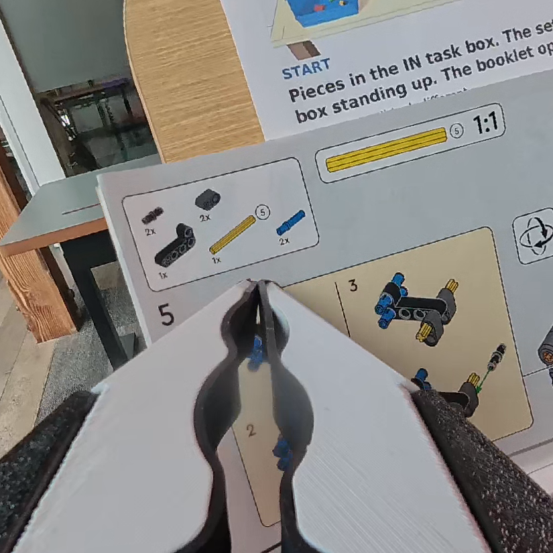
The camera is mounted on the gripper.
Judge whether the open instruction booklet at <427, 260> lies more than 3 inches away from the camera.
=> yes
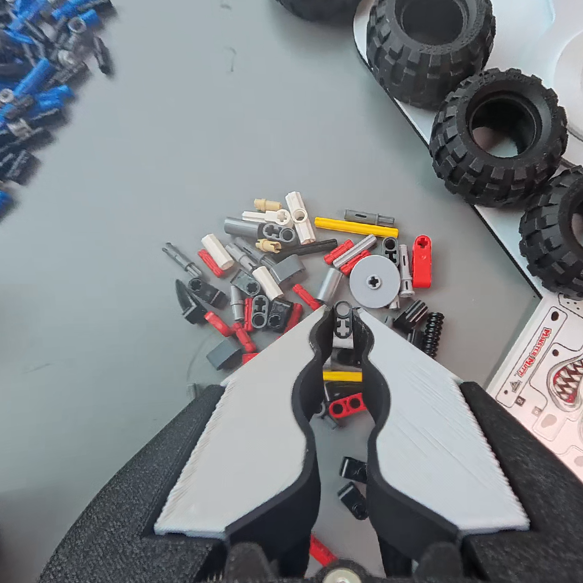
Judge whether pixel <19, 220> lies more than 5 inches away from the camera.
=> yes
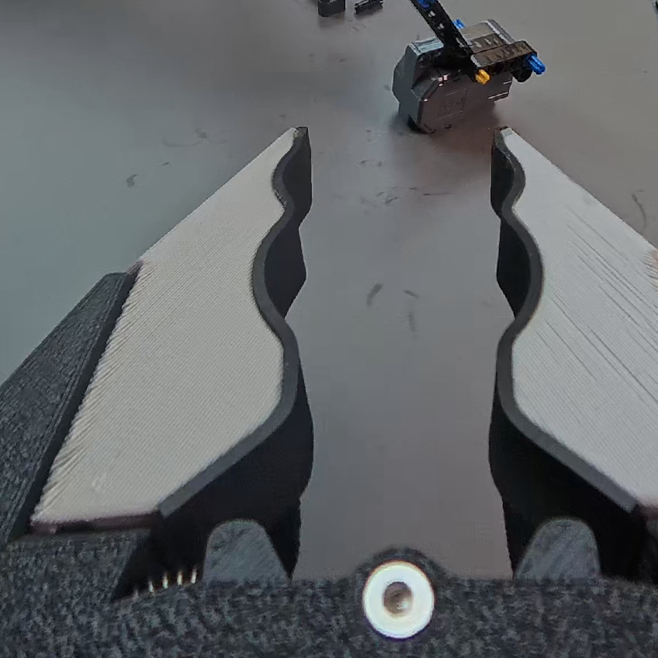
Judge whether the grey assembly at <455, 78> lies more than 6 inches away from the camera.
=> yes
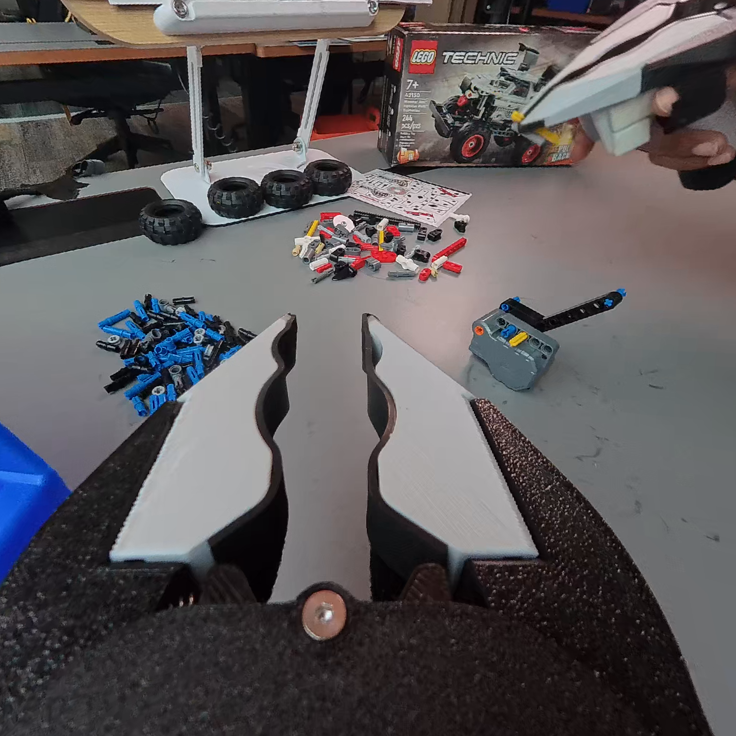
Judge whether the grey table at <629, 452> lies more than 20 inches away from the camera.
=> no
